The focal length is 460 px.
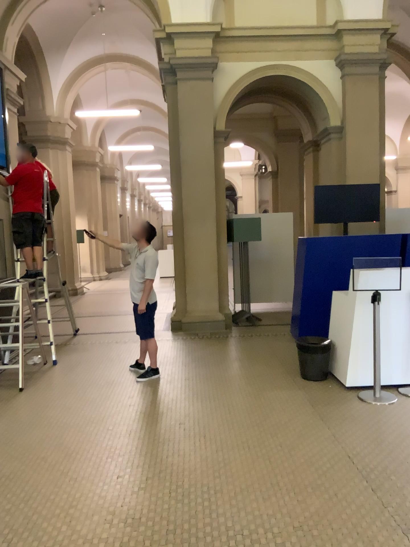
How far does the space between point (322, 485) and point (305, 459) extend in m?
0.31

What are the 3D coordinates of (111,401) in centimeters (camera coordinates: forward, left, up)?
(431, 89, -122)

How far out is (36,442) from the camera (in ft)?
11.5

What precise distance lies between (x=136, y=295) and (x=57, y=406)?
1.37 m

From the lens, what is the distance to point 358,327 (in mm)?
4258

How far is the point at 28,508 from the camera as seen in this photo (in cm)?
268

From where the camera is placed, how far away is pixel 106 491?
2.81 metres

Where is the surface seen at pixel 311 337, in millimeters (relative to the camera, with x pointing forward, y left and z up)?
(4836, -1121, -695)

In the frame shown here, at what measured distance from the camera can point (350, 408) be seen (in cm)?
399

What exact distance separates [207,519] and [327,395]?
2.13m

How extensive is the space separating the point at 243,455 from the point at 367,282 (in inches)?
83.7

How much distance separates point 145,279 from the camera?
488 cm

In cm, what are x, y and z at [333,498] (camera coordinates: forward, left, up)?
(266, -74, -132)

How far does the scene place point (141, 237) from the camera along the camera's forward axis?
15.9 ft

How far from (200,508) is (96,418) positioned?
63.2 inches

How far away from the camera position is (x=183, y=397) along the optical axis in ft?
14.3

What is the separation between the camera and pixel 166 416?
392 centimetres
